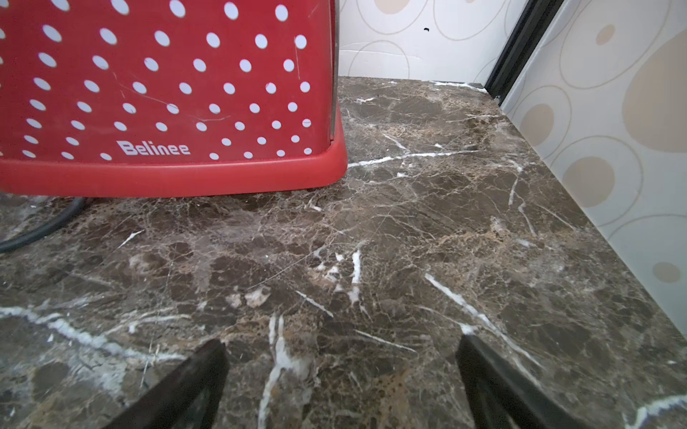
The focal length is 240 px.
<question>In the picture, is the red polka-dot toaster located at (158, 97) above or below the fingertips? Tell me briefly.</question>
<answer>The red polka-dot toaster located at (158, 97) appears above the fingertips in the picture.</answer>
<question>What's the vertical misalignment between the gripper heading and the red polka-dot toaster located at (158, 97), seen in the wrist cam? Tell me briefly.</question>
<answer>The red polka-dot toaster located at (158, 97) is 3.2 inches up.</answer>
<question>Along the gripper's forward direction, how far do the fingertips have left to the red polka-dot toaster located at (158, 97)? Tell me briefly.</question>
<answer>Roughly 3.5 inches ahead of the tips.</answer>
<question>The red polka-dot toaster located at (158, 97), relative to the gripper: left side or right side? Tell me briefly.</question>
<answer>For the red polka-dot toaster located at (158, 97), it's left.</answer>
